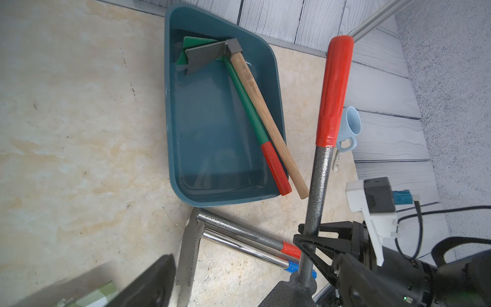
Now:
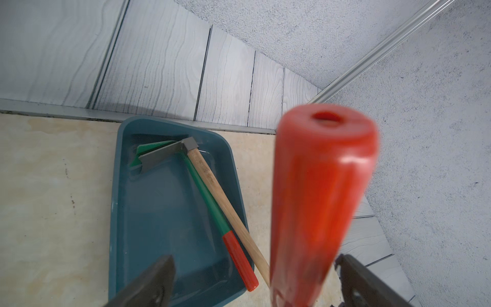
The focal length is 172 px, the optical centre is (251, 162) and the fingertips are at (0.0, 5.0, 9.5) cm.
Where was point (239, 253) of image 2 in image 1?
[276, 162]
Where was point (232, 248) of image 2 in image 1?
[269, 156]
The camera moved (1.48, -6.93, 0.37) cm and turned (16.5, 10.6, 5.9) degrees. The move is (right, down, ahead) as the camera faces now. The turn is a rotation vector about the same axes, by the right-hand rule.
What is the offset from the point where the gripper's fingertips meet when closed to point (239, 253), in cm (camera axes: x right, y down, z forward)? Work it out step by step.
Same point in image 1: (276, 162)
Lens distortion: small, but non-square pixels can throw off triangulation
Estimated depth: about 33.7 cm
Right of the camera: about -2.4 cm
Down from the camera: about 16.7 cm
Offset = (right, down, depth) - fingertips = (-2.4, 16.7, 33.7) - (0.0, 5.0, 9.5) = (-2.4, 11.7, 24.2) cm
Is that point where the fingertips would close? no
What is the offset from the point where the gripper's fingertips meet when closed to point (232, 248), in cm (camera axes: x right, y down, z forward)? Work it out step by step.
Same point in image 1: (269, 156)
Lens distortion: small, but non-square pixels can throw off triangulation
Estimated depth: about 33.9 cm
Right of the camera: about -3.7 cm
Down from the camera: about 15.7 cm
Offset = (right, down, depth) - fingertips = (-3.7, 15.7, 33.9) - (0.0, 5.0, 9.5) = (-3.7, 10.7, 24.4) cm
Is that point where the fingertips would close? no
